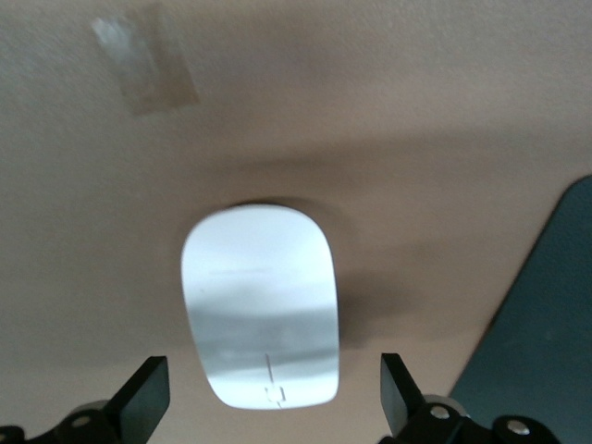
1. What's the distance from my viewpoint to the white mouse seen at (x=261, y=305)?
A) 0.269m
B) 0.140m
B
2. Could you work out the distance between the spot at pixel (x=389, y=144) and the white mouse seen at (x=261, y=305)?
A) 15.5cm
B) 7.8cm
B
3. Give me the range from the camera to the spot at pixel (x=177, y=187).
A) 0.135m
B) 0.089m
A
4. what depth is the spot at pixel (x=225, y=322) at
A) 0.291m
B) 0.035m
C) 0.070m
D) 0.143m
D
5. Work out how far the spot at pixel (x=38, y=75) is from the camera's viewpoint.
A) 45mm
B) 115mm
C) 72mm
B
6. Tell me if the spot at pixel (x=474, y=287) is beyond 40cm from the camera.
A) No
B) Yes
A
